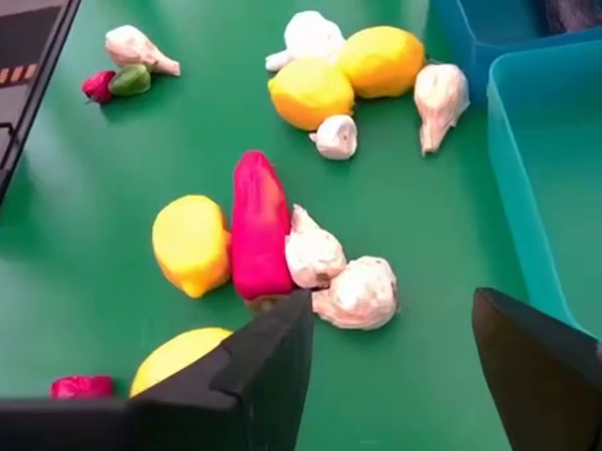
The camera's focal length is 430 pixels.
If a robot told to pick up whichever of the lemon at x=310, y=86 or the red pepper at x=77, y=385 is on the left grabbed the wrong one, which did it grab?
The lemon.
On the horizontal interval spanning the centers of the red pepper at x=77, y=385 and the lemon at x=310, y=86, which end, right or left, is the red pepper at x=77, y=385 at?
Left.
